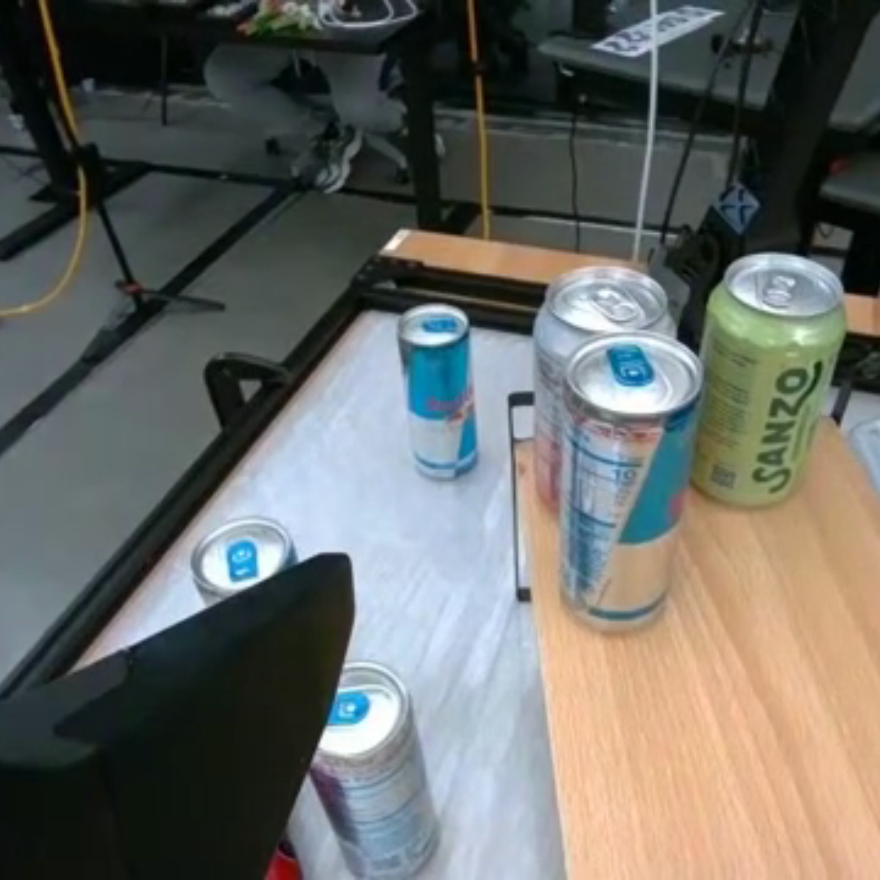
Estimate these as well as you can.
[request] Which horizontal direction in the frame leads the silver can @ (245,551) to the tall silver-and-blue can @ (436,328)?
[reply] right
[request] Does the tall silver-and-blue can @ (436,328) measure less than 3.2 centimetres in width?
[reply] no
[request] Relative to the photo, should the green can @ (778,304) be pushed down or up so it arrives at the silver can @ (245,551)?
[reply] down
